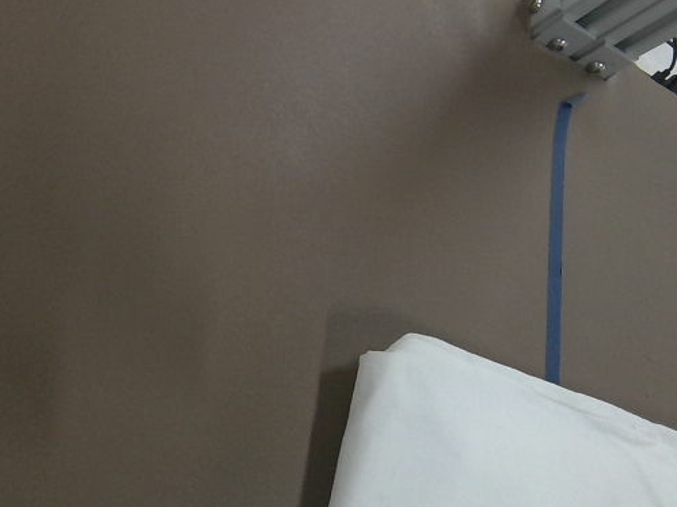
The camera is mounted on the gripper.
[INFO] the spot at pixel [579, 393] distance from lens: 32.9 cm
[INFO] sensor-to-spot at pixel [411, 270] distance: 29.3 cm
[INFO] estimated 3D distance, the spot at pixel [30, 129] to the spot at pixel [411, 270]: 16.9 cm
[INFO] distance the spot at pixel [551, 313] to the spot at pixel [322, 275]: 13.6 cm
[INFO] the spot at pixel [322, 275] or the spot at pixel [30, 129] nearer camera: the spot at pixel [30, 129]
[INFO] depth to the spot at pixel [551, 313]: 33.2 cm
